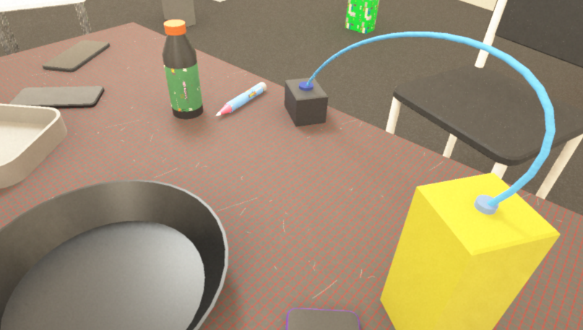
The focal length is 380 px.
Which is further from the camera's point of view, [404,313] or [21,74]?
[21,74]

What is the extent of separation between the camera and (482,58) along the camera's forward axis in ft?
4.37

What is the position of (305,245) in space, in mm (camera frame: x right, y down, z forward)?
(16, 91, 434)

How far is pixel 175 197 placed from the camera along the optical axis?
43.5cm

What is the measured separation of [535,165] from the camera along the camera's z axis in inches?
9.08

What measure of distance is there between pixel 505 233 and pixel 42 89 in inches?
29.35

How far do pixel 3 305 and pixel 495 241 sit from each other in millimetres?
426

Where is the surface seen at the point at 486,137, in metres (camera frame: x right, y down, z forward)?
(0.511, -0.072, 1.006)

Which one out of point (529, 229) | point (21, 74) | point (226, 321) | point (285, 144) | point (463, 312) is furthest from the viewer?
point (21, 74)

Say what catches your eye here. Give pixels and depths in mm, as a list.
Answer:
- phone (76, 56): 789 mm
- bottle (181, 71): 578 mm
- marker (243, 98): 662 mm

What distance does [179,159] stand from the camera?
0.55 metres

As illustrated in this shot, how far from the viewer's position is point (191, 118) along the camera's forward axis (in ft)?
2.07

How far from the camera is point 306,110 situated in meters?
0.61

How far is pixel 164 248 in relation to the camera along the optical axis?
0.42m

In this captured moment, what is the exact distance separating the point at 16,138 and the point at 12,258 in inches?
10.58

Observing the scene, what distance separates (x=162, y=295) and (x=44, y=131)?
32.6 centimetres

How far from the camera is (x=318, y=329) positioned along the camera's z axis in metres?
0.35

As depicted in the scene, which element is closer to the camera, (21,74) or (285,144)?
(285,144)
